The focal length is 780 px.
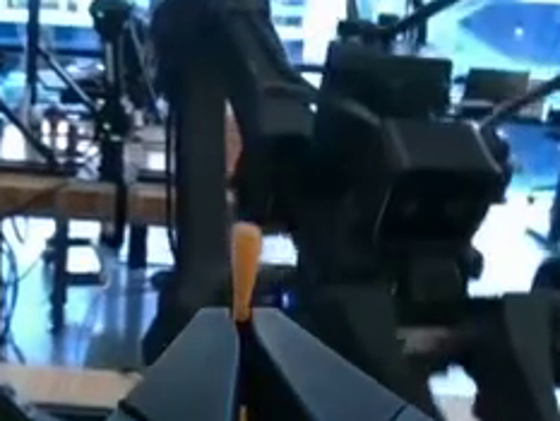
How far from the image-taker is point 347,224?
0.360 meters

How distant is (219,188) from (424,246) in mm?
294

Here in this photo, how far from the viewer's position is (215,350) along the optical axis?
0.297 feet

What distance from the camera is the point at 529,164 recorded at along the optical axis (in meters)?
5.158

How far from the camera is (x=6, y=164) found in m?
1.838

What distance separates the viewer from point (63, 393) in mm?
798

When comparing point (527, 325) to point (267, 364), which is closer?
point (267, 364)

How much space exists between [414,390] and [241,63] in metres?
0.307

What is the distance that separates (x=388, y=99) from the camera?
0.375 m

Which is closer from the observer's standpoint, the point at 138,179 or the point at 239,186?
the point at 239,186

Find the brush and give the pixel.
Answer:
[241,270]

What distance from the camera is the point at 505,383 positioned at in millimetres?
308

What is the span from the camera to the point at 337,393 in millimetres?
80

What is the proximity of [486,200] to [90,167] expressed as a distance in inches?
63.12

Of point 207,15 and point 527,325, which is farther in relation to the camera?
point 207,15

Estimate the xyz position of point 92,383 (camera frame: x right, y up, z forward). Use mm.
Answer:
(-204, -187, 829)

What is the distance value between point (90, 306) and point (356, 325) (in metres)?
2.673

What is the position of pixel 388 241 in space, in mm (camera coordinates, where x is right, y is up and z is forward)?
(45, -13, 344)
